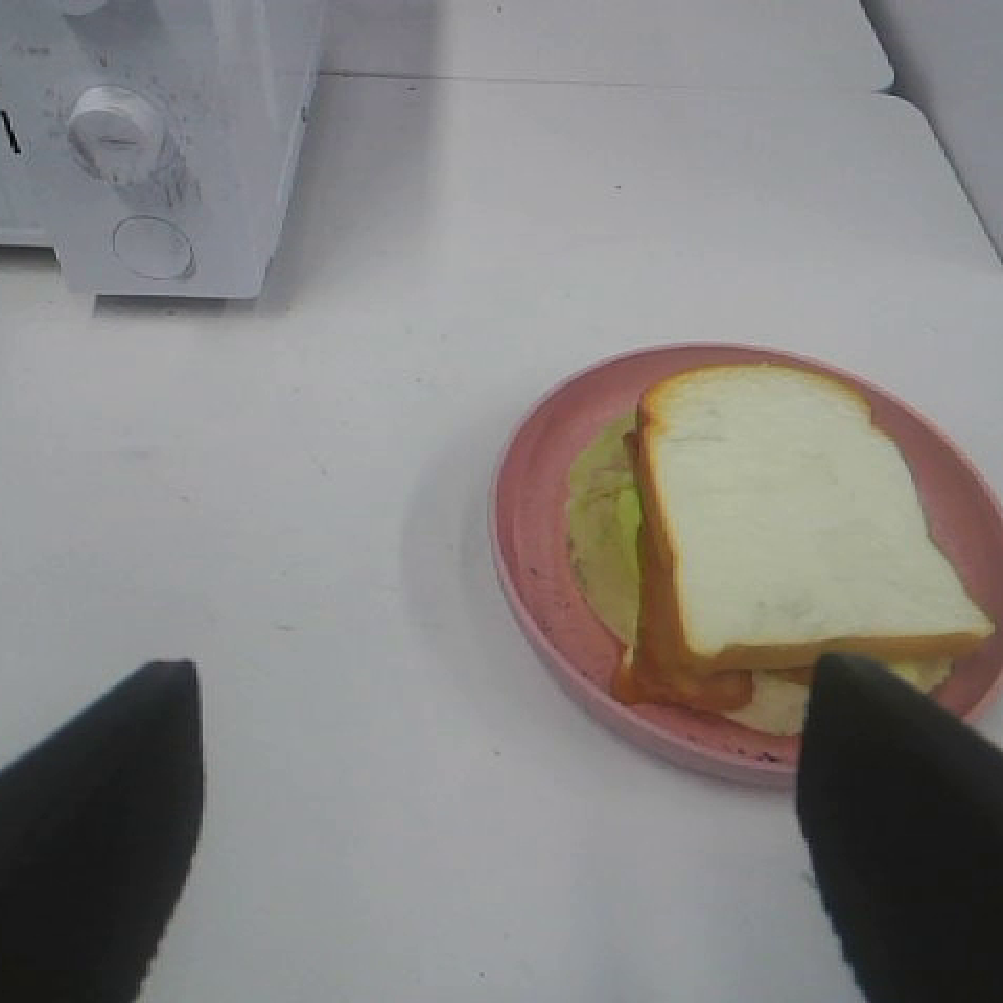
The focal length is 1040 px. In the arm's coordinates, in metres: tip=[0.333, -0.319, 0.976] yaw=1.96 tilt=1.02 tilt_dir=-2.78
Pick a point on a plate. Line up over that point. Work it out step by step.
Plate: at (542, 512)
Where the gripper would land: below the picture
Gap right in the picture ≈ 0.034 m
Gap up in the picture ≈ 0.198 m
Picture right, in the arm's axes = (cos(yaw), sin(yaw)) = (cos(1.96), sin(1.96)) = (-0.379, 0.925)
Picture up, in the arm's axes = (-sin(yaw), cos(yaw)) = (-0.925, -0.379)
Move = gap right * picture right + gap up * picture up = 0.034 * (-0.379, 0.925) + 0.198 * (-0.925, -0.379) = (-0.196, -0.044) m
New position = tip + move = (0.333, -0.319) + (-0.196, -0.044) = (0.137, -0.363) m
Length of the move = sqrt((-0.196)^2 + (-0.044)^2) = 0.201 m
Lined up before the move (within 0.02 m)? 0.201 >= 0.02, so no
